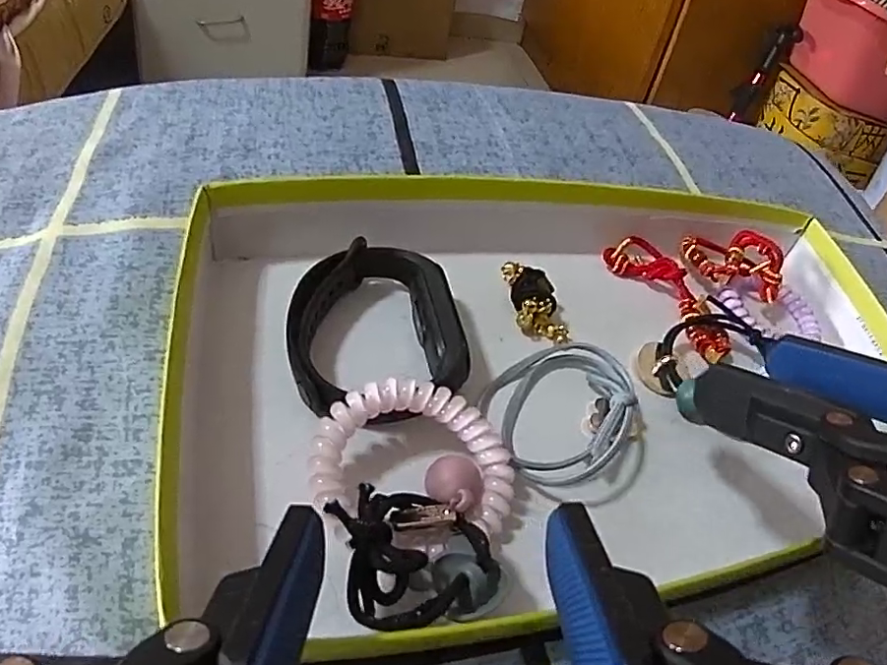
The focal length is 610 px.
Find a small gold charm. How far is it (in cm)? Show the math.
Pixel: (531, 293)
Opposite edges: (520, 263), (547, 339)
Size in pixels = sqrt((547 - 520)**2 + (339 - 263)**2) = 81 px
Actual size ~ 2.9 cm
Depth = focal length * actual size / size in pixels = 610 * 2.9 / 81 = 21.8 cm
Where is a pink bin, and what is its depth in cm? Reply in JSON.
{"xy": [859, 53], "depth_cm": 71.7}
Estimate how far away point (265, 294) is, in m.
0.205
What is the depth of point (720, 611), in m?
0.156
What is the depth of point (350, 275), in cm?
20.2
